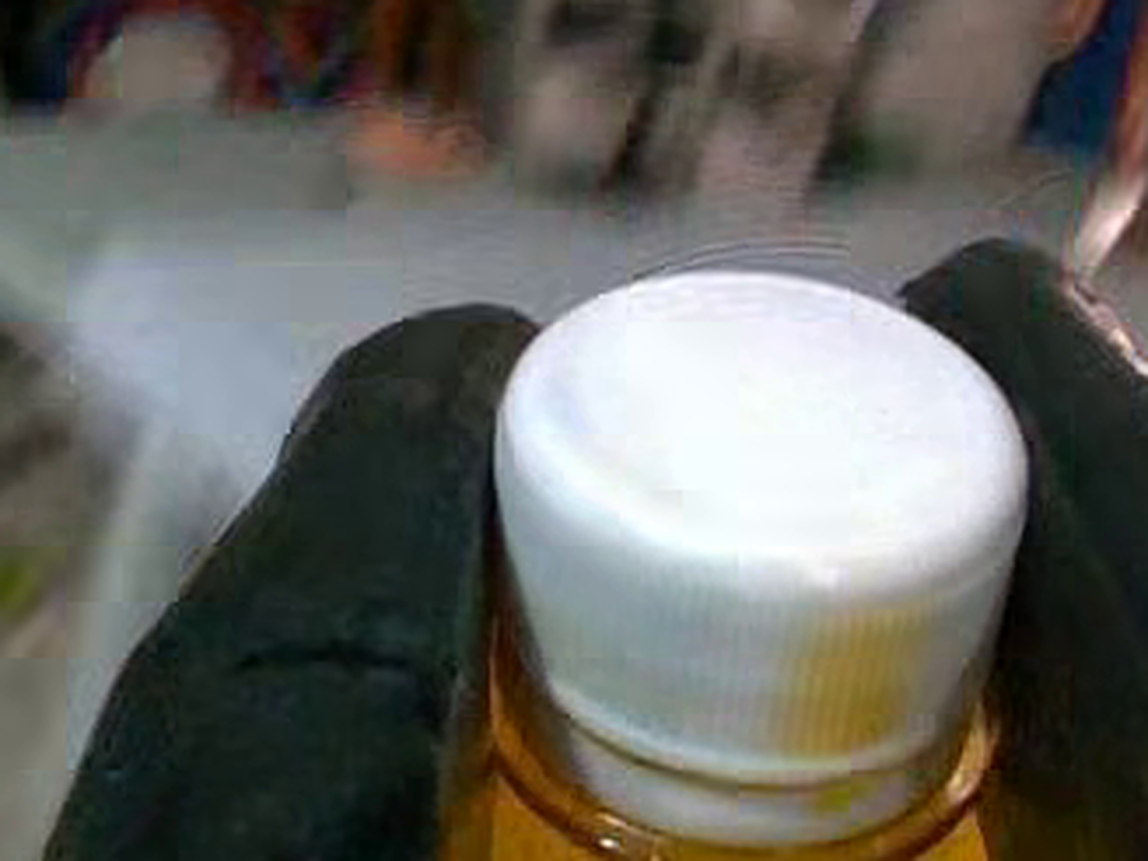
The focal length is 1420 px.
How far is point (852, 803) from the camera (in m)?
0.070
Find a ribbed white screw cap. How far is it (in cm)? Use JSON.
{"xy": [764, 516], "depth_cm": 6.5}
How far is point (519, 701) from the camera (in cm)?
7.1
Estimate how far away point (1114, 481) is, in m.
0.070
